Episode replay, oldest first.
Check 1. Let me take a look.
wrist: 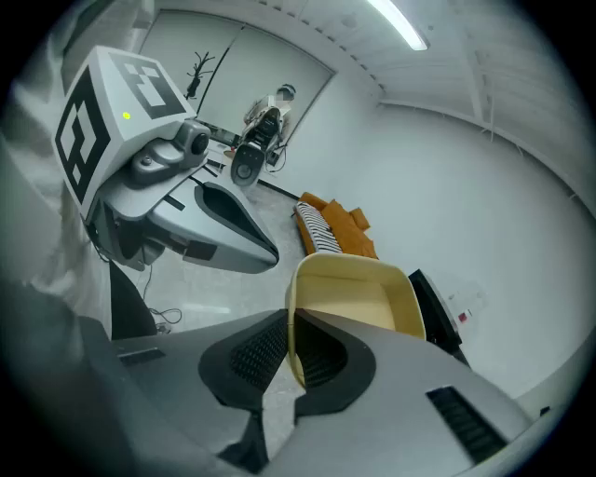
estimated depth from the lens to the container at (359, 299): 0.5ft
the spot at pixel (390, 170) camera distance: 5.6ft
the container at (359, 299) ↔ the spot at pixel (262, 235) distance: 0.4ft
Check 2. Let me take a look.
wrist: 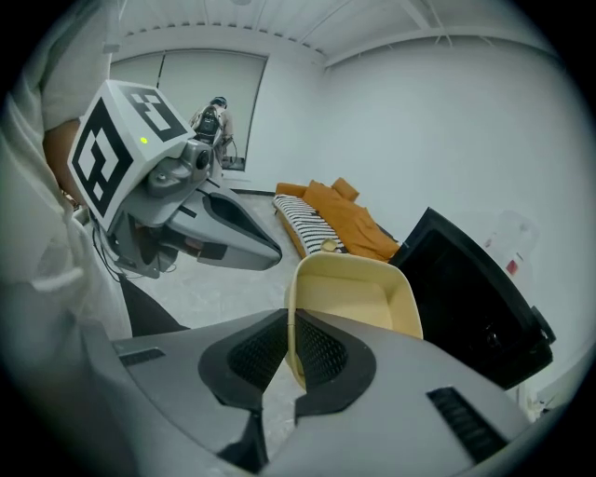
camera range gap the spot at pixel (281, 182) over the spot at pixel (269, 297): 2.8ft
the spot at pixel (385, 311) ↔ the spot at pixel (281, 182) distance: 6.7ft
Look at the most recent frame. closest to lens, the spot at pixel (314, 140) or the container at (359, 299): The container at (359, 299)
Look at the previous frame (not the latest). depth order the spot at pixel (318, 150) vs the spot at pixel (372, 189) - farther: The spot at pixel (318, 150)
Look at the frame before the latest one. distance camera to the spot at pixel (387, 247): 5.1ft
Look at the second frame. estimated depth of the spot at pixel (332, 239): 4.5ft
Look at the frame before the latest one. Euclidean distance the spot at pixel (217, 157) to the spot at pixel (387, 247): 9.9ft
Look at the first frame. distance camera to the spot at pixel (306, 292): 0.5ft
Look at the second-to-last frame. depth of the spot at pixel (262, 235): 0.4ft
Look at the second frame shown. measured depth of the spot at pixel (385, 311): 0.5ft
